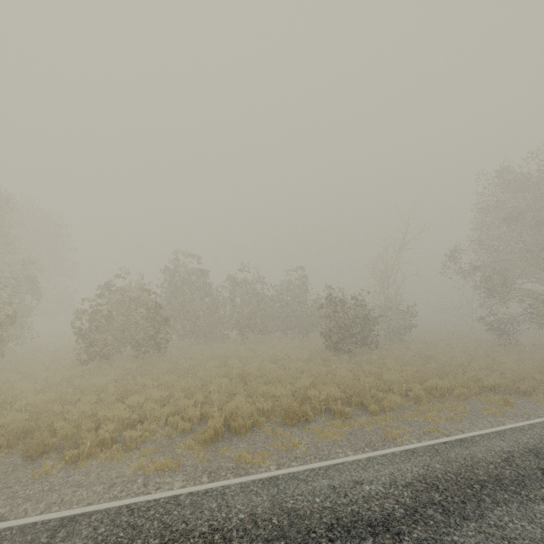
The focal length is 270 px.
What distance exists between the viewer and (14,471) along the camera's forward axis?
586cm

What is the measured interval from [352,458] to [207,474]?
10.6 ft

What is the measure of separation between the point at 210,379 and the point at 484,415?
1057cm

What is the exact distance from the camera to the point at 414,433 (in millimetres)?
7734

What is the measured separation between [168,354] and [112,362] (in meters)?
3.90

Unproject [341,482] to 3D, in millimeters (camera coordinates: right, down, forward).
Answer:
(1345, 4085, 5281)

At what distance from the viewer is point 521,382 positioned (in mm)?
11859

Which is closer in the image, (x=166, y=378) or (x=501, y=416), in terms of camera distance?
(x=501, y=416)

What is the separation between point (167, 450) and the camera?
22.2ft

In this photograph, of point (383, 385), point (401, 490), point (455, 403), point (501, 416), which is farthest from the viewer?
point (383, 385)

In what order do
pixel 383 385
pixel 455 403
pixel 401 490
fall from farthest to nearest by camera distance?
pixel 383 385 → pixel 455 403 → pixel 401 490

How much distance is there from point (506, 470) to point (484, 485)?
0.97 m

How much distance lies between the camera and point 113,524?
4.26m

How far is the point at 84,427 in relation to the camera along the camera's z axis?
25.1 feet

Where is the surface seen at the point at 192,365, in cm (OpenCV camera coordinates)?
(-428, 501, 1463)

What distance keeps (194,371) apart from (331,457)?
28.1 feet

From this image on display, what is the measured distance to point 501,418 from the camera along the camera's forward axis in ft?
28.9

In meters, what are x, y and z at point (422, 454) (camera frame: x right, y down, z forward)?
(3.52, 4.25, 6.34)

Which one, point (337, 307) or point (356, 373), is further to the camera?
point (337, 307)

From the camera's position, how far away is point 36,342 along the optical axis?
21.3 meters

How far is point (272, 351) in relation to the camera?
1919 cm

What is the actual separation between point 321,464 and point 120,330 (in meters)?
15.3
